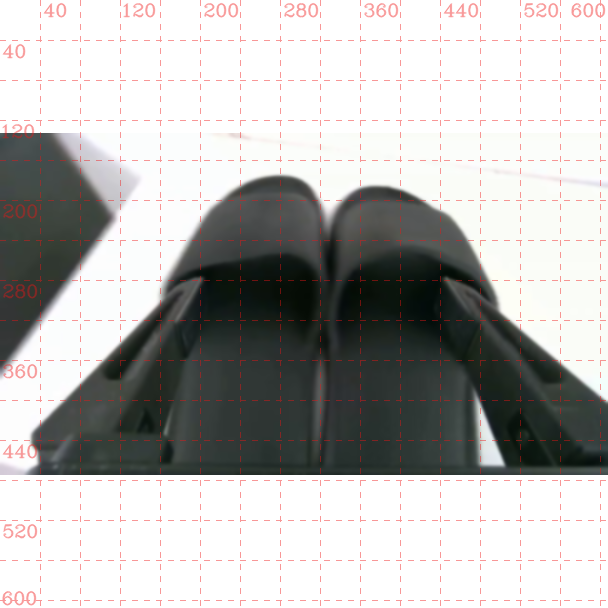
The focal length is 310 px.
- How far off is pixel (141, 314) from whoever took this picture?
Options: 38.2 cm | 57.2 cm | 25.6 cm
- 25.6 cm
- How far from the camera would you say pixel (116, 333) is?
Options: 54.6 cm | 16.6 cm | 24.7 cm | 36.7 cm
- 24.7 cm
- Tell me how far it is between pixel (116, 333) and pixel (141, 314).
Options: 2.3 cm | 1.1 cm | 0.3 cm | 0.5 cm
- 2.3 cm
